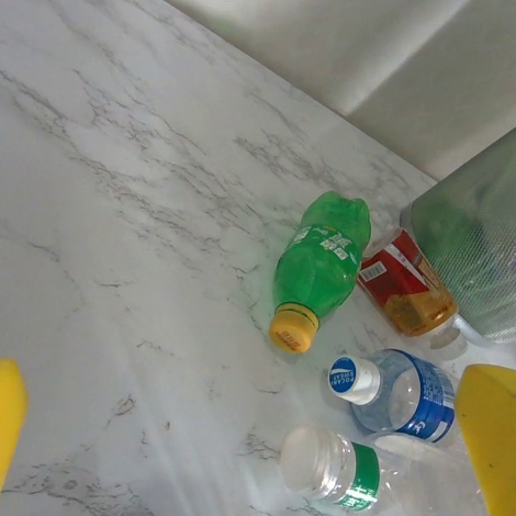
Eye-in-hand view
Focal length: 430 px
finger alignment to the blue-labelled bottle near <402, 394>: Right: 111 mm and down: 159 mm
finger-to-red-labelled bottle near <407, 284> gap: 332 mm
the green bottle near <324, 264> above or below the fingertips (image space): Above
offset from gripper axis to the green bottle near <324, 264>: Right: 59 mm and down: 89 mm
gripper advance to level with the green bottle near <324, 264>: 198 mm
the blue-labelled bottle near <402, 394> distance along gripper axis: 141 mm
